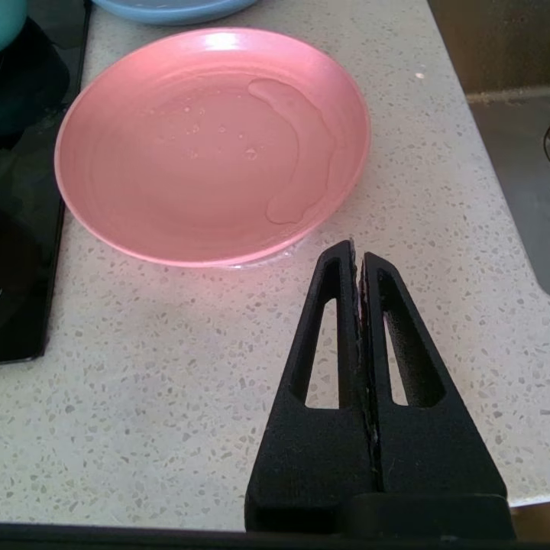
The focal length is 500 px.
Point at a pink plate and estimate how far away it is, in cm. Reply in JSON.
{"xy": [213, 146], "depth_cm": 35.7}
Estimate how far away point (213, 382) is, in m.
0.275
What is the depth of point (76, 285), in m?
0.306
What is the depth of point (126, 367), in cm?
28.0
